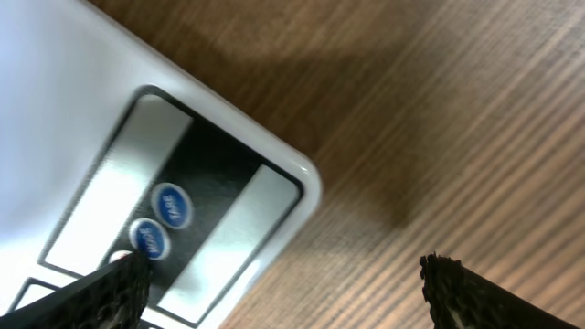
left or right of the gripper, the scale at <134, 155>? left
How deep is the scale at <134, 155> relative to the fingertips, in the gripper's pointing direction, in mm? 6 mm
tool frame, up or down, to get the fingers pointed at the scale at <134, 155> up
